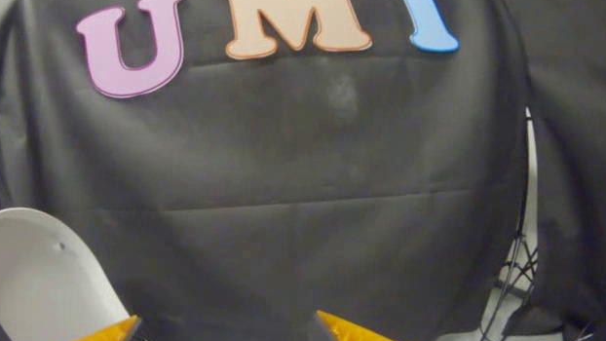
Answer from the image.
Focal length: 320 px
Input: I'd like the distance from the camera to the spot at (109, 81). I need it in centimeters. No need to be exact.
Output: 66 cm
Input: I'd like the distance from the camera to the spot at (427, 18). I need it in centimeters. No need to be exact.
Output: 72 cm
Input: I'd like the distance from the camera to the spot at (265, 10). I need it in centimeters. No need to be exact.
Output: 69 cm
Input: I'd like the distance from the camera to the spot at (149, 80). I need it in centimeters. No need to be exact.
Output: 67 cm
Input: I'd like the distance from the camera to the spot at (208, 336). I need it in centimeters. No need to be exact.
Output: 71 cm
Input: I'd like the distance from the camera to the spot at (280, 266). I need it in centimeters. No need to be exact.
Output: 71 cm
